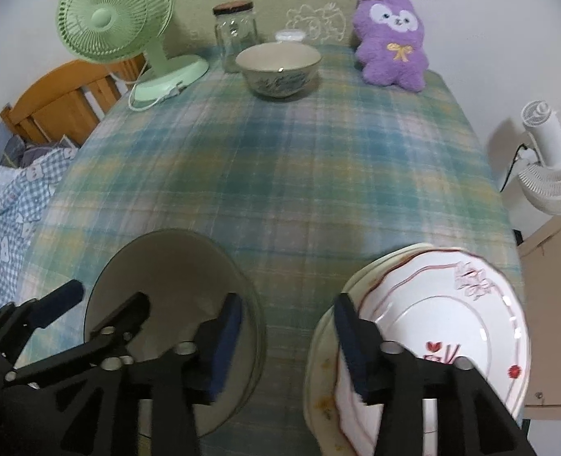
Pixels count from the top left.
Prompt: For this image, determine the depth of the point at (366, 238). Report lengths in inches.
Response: Estimated at 9.0 in.

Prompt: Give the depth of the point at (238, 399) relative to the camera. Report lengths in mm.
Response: I'd estimate 98 mm.

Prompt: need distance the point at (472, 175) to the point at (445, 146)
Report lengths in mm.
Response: ~57 mm

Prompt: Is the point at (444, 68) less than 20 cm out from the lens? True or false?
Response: false

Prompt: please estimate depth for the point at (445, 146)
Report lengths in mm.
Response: Looks like 288 mm.

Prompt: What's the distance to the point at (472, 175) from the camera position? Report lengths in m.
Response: That's 0.262 m.

